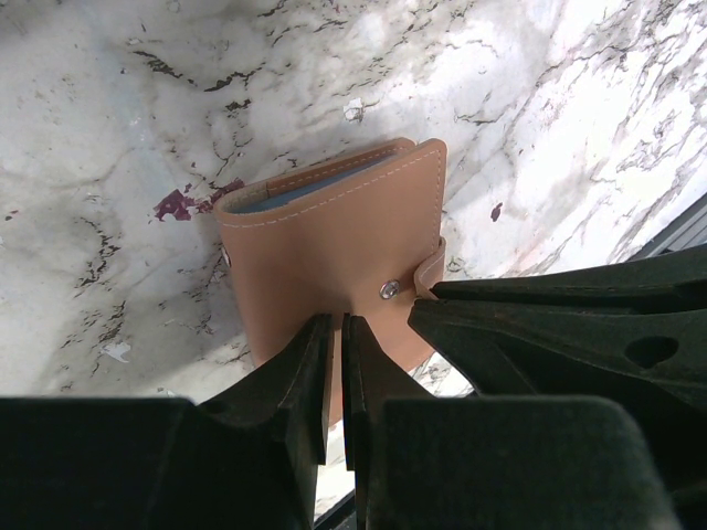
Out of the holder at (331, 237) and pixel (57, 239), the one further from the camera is the holder at (331, 237).
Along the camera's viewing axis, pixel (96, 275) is 0.111 m out.
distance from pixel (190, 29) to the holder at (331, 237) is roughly 0.063 m
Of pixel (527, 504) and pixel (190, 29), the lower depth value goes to pixel (527, 504).
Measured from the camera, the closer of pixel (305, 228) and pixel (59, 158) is pixel (59, 158).
